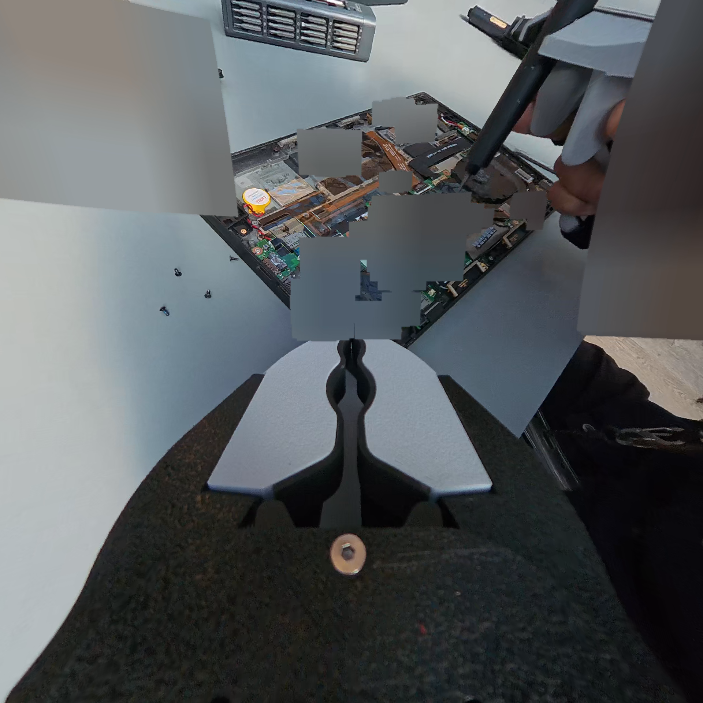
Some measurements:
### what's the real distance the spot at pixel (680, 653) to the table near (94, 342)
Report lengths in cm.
39.1

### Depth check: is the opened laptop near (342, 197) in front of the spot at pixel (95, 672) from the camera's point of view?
No.

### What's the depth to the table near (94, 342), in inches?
6.6

